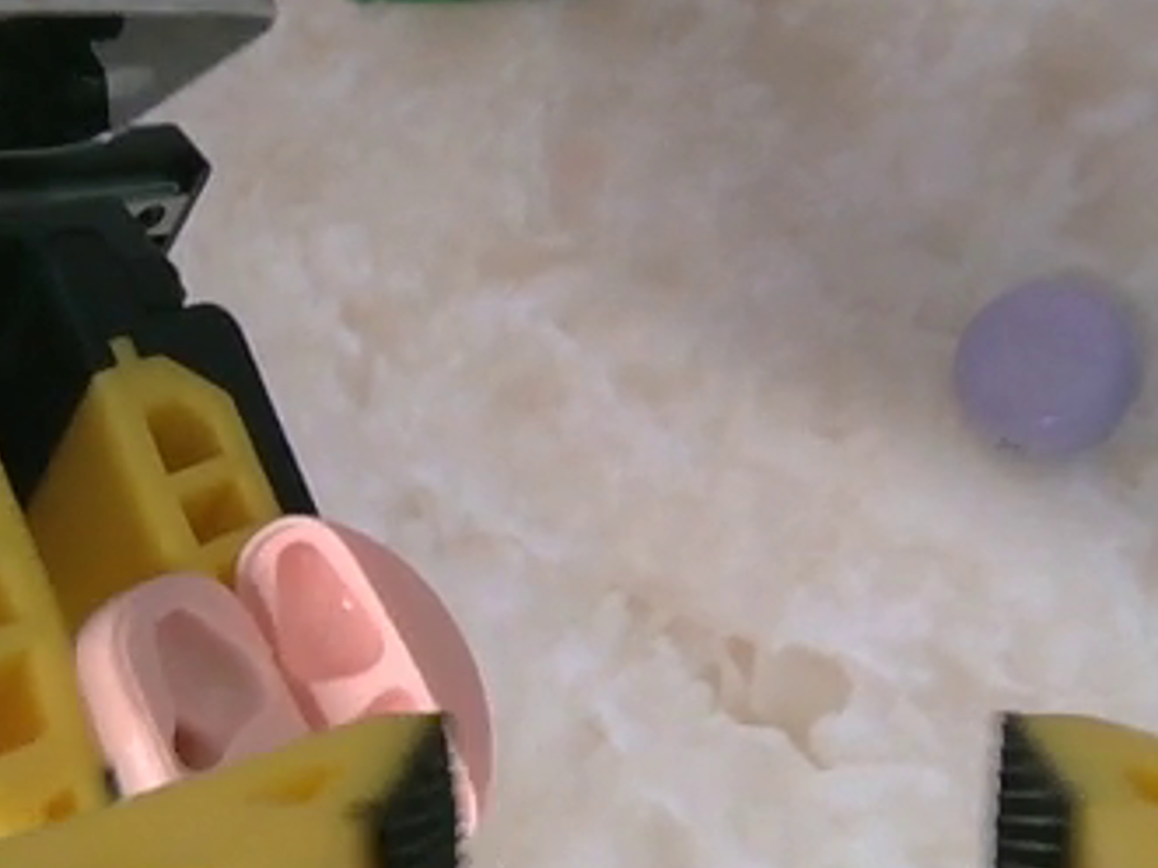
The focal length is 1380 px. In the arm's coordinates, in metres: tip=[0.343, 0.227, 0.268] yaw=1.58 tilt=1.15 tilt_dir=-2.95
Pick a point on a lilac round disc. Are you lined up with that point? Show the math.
Lilac round disc: at (1047, 362)
Spot straight below the gripper: below the picture
Error right in the picture ≈ 0.002 m
Error up in the picture ≈ 0.178 m
Picture right, in the arm's axes = (cos(yaw), sin(yaw)) = (cos(1.58), sin(1.58)) = (-0.009, 1.000)
Picture up, in the arm's axes = (-sin(yaw), cos(yaw)) = (-1.000, -0.009)
Move = error right × picture right + error up × picture up = 0.002 × (-0.009, 1.000) + 0.178 × (-1.000, -0.009) = (-0.178, 0.000) m
Goal = tip + move = (0.343, 0.227) + (-0.178, 0.000) = (0.165, 0.227) m
Length of the move = √((-0.178)² + 0.000²) = 0.178 m
Lined up (within 0.02 m)? 0.178 ≥ 0.02, so no
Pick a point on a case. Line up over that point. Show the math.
Case: at (250, 670)
Spot straight below the gripper: below the picture
Error right in the picture ≈ -0.081 m
Error up in the picture ≈ 0.036 m
Picture right, in the arm's axes = (cos(yaw), sin(yaw)) = (cos(1.58), sin(1.58)) = (-0.009, 1.000)
Picture up, in the arm's axes = (-sin(yaw), cos(yaw)) = (-1.000, -0.009)
Move = error right × picture right + error up × picture up = -0.081 × (-0.009, 1.000) + 0.036 × (-1.000, -0.009) = (-0.035, -0.081) m
Goal = tip + move = (0.343, 0.227) + (-0.035, -0.081) = (0.308, 0.146) m
Length of the move = √((-0.035)² + (-0.081)²) = 0.088 m
Lined up already (within 0.02 m)? 0.088 ≥ 0.02, so no
